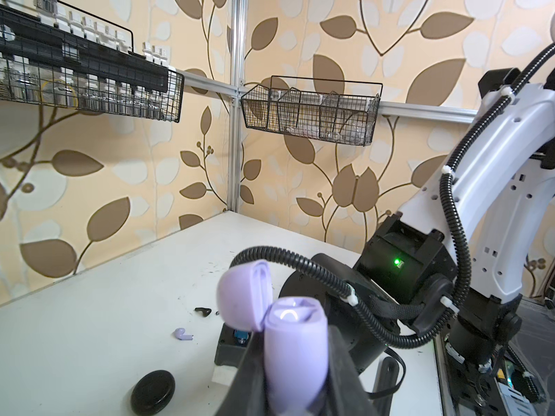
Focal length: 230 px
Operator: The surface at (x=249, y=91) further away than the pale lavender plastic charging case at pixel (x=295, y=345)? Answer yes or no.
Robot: yes
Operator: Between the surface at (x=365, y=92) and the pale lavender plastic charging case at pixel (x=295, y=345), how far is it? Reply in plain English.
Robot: Taking depth into account, the pale lavender plastic charging case at pixel (x=295, y=345) and the surface at (x=365, y=92) are 0.724 m apart.
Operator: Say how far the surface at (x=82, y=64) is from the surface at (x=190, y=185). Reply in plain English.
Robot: From the surface at (x=82, y=64) to the surface at (x=190, y=185) it is 0.447 m.
